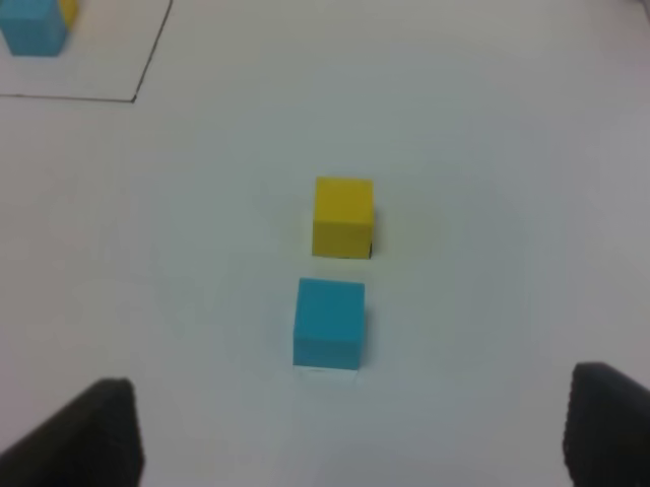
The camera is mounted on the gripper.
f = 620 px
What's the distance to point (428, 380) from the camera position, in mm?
Estimated at 387 mm.
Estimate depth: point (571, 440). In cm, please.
I'd estimate 11.7 cm.
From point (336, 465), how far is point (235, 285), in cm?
About 13.8 cm, straight-line.
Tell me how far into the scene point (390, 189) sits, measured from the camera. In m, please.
Estimated at 0.487 m.
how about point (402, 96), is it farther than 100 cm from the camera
no
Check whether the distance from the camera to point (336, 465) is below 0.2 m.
no
